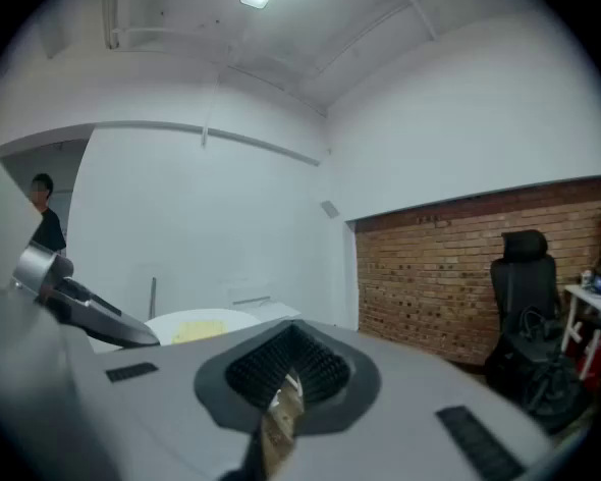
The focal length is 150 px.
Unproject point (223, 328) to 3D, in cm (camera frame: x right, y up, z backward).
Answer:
(-9.8, -11.3, -16.8)

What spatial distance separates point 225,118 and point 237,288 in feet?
4.694

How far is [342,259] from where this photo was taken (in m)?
1.603

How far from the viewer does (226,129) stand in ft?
3.439

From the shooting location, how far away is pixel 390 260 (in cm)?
136.6

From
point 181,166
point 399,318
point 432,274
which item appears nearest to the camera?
point 181,166

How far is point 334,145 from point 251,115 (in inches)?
40.49

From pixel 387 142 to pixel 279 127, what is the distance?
3.494 ft

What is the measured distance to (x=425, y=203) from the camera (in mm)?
1009

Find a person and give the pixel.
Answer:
(45, 219)

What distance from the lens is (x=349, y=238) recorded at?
5.464 feet

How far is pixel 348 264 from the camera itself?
1620 millimetres

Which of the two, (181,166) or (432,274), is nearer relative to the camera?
(181,166)

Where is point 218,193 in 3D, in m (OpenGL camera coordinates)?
(-0.627, 0.366, -1.066)

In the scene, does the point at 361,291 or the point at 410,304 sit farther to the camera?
the point at 361,291

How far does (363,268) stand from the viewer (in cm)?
161.1

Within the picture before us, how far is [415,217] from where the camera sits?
3.876 feet

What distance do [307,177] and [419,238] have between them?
124.3 centimetres
